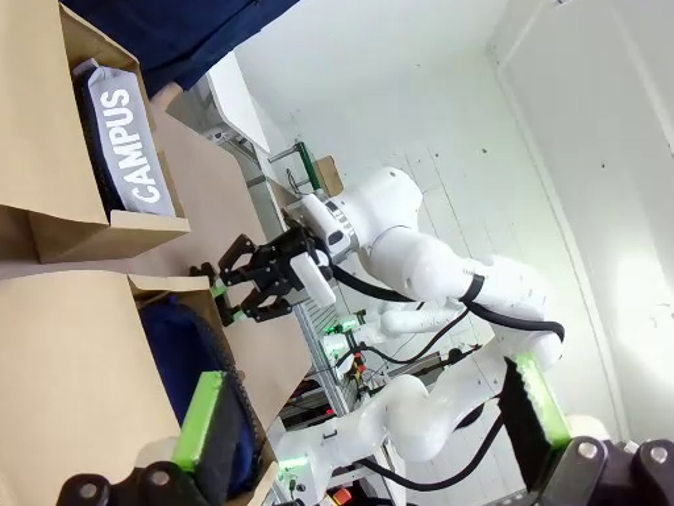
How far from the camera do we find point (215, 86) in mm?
1379

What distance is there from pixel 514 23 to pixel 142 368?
3455mm

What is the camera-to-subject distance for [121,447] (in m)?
0.27

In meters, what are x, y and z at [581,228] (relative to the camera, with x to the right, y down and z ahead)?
(1.787, -0.177, 3.184)

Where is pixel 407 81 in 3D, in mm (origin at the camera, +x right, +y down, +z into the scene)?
(539, -1323, 3492)

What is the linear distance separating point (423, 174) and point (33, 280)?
3.38m

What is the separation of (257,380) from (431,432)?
38.4cm

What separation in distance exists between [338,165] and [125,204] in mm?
3161

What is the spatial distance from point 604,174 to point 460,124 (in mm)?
1206

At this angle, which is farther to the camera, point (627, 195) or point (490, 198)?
point (490, 198)

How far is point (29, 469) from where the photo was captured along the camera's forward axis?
0.631 ft

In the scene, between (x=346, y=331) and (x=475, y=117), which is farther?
(x=475, y=117)

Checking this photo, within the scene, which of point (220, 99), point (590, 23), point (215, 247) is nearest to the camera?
point (215, 247)

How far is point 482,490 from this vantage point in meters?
3.28

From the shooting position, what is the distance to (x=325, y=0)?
2.29 m

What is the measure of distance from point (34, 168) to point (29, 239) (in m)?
0.14

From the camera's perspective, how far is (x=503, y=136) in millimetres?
3466

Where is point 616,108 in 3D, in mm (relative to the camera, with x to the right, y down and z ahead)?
(1583, -818, 2301)

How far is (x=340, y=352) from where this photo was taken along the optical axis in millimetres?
2256

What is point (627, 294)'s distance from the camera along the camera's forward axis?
2.84 m

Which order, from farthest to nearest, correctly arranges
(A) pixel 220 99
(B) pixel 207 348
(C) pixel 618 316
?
(C) pixel 618 316 > (A) pixel 220 99 > (B) pixel 207 348

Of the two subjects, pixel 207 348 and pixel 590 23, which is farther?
pixel 590 23

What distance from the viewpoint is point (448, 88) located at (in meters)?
3.48
